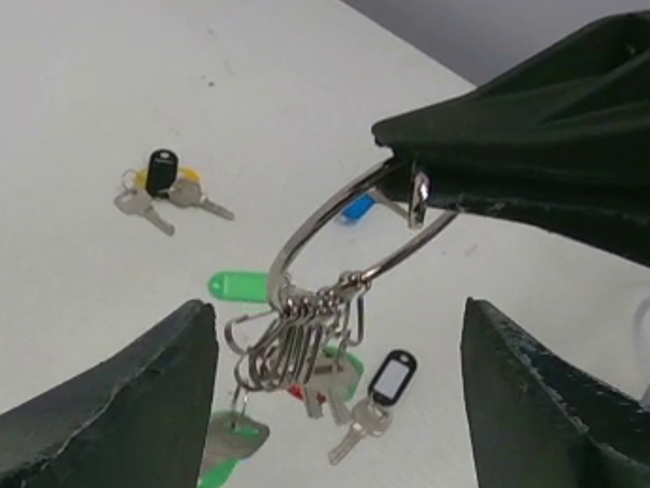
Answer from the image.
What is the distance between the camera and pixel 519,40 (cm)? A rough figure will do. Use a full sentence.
Seen from the camera, pixel 519,40 lies at a depth of 75 cm.
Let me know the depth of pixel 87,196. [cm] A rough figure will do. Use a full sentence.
From where the picture was taken, pixel 87,196 is about 55 cm away.
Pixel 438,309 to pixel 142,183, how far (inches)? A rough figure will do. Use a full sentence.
The distance of pixel 438,309 from pixel 142,183 is about 10 in.
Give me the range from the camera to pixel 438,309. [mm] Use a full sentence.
From the lens, pixel 438,309 is about 551 mm away.
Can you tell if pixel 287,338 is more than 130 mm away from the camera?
yep
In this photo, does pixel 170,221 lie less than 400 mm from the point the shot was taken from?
nope
